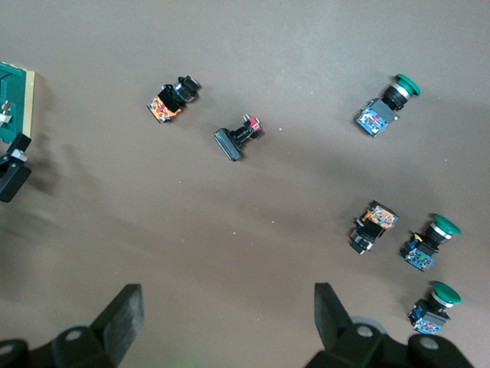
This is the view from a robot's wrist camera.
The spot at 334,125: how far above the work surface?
It's 0.0 cm up.
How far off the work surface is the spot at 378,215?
It's 2.5 cm up.
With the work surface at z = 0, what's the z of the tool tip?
The drop is 30.1 cm.
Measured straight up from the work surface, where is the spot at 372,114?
It's 2.5 cm up.
